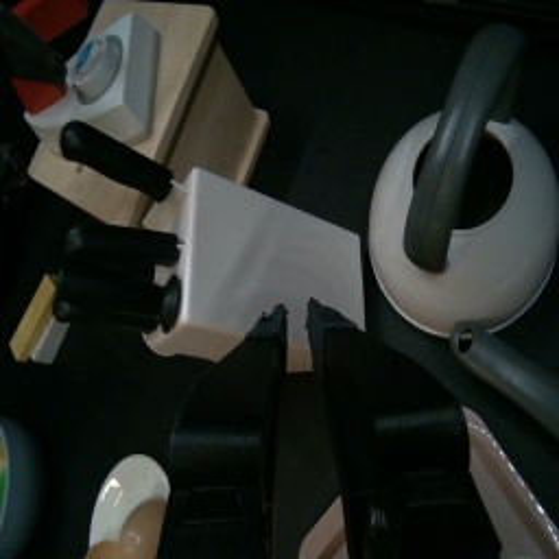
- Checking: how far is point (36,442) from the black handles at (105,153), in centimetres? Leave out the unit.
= 30.4
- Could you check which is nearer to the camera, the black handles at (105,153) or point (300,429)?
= black handles at (105,153)
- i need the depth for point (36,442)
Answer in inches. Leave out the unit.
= 14.0
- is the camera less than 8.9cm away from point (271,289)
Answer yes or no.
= No
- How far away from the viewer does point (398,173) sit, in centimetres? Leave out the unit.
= 22.6
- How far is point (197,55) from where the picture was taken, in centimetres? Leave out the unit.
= 26.4
